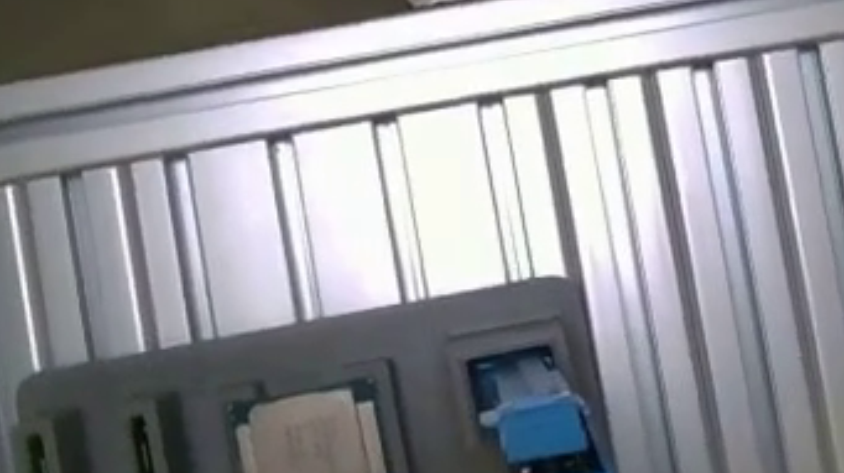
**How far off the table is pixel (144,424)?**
3.0 centimetres.

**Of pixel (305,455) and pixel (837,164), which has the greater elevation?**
Pixel (305,455).

